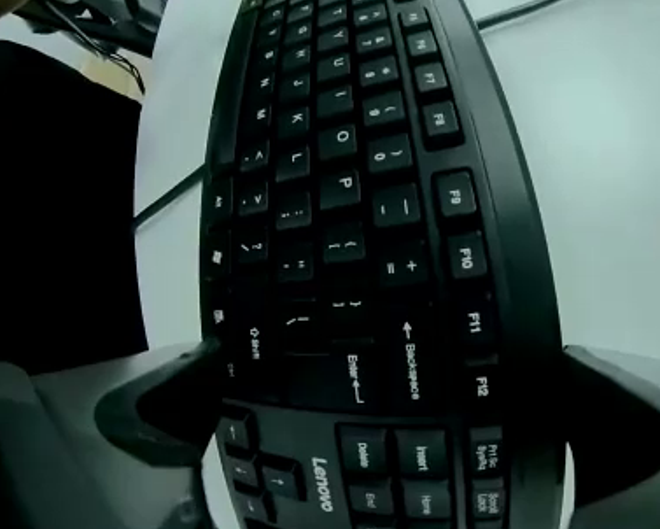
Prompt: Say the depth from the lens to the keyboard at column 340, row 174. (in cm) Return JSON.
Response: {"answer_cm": 10.1}

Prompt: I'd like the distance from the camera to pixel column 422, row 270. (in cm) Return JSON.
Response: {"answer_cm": 9.1}

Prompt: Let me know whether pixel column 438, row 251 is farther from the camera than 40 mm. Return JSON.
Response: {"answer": true}

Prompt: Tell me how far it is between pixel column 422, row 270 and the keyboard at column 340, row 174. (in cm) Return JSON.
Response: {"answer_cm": 4.9}

